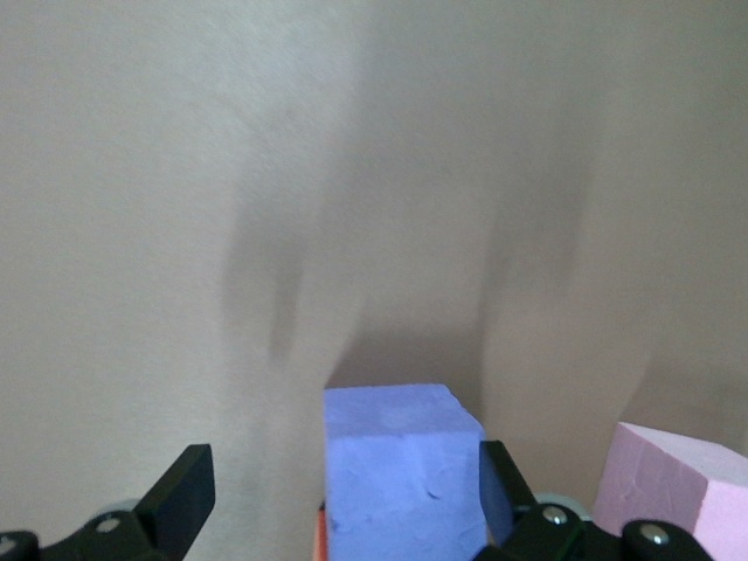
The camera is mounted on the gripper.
- If every pixel's x is replaced by the image width minus x, which side of the purple block seen at column 403, row 499 does the pink block seen at column 686, row 482 land on, right or left?
- Left.
- If this picture were rotated 180 degrees, would the pink block seen at column 686, row 482 end up to the left or right of the purple block seen at column 403, row 499?
- Left.
